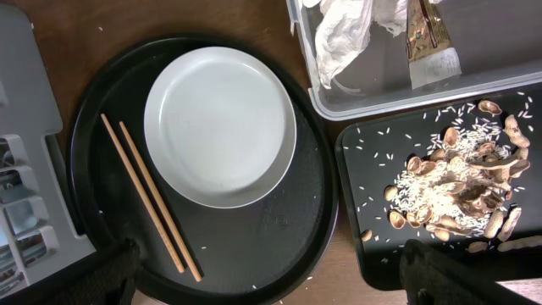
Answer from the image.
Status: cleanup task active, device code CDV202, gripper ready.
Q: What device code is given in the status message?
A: The device code is CDV202.
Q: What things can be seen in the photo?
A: There is a white plate, a pair of chopsticks, a round black tray, a dark rectangular tray with shells and rice-like grains, a brush, a crumpled white tissue, a grey bin and part of a grey plastic container with compartments.
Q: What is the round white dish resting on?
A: A round black tray
Q: Looking at the white plate at pixel 221,127, how wide is it? In cm, please. Answer in JSON.
A: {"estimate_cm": 18.5}
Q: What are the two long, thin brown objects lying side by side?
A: They are a pair of chopsticks.
